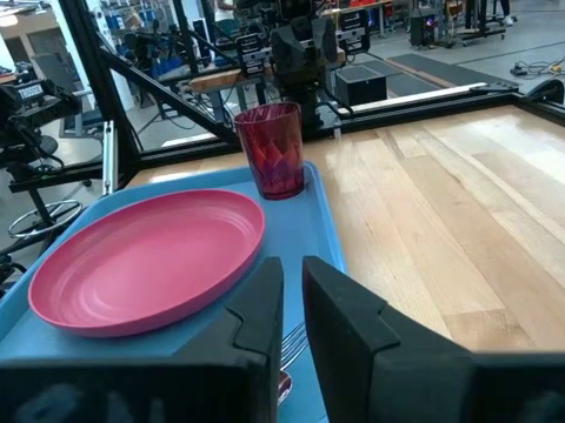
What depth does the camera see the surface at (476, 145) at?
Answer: Roughly 56.9 cm.
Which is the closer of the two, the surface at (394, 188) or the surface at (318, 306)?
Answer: The surface at (318, 306).
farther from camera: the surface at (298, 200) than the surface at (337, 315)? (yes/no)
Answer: Yes
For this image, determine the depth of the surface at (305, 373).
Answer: 26.8 cm, roughly.
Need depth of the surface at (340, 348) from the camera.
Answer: 7.9 cm, roughly.
